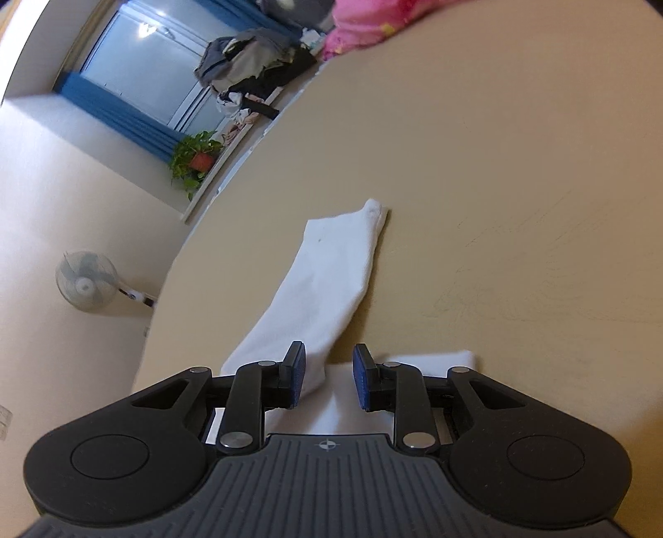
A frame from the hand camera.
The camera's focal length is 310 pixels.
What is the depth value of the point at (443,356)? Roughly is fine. The point at (443,356) sits about 140 millimetres away.
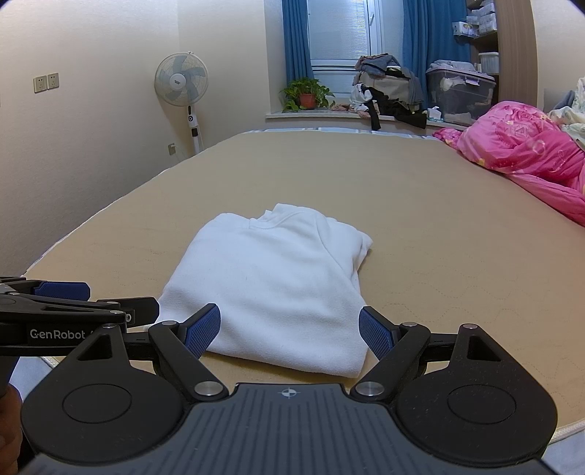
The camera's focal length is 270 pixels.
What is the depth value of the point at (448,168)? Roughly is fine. The point at (448,168) sits about 854 millimetres away.
